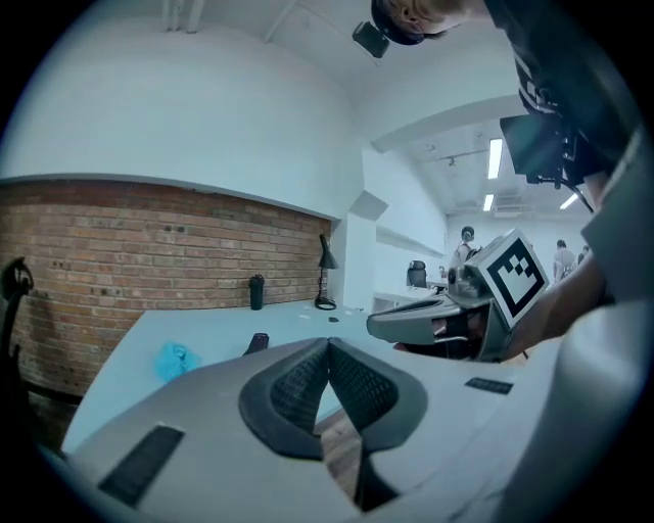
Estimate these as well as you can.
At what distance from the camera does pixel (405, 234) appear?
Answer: 2037 mm or so.
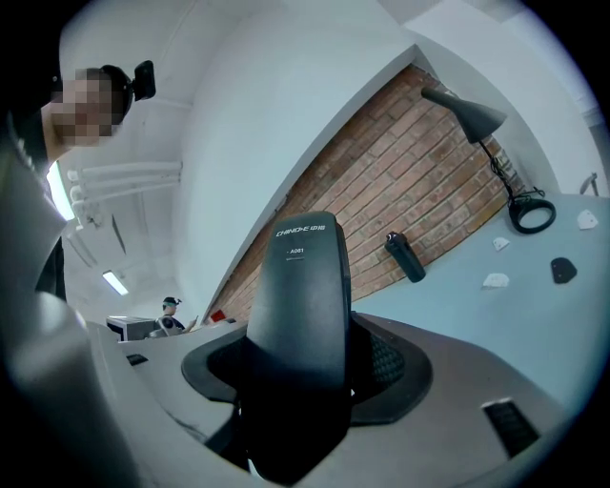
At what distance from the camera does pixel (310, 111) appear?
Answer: 443 mm or so.
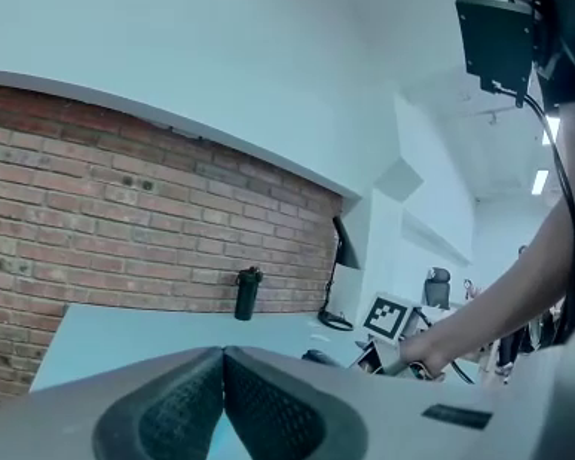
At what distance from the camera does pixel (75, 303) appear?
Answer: 472 mm or so.
